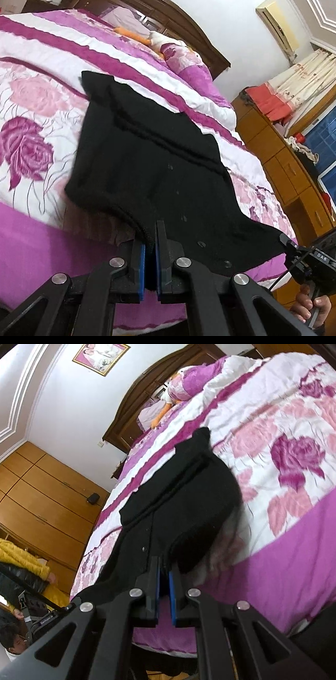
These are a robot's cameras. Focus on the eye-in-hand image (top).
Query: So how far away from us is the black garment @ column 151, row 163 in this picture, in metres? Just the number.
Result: 0.320
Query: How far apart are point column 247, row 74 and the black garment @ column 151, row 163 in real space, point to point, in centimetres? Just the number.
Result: 265.0
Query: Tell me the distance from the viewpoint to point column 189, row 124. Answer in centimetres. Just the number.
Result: 55.0
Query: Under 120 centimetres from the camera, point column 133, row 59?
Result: yes
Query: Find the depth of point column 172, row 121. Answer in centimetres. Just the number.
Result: 47.1
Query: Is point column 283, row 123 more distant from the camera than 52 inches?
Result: yes
